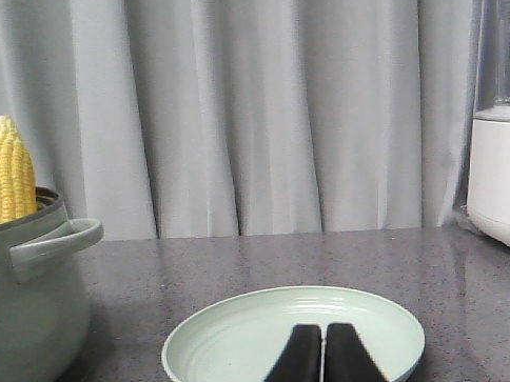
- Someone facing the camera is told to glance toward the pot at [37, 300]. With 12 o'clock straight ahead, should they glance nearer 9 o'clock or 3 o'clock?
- 3 o'clock
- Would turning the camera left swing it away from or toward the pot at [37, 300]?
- toward
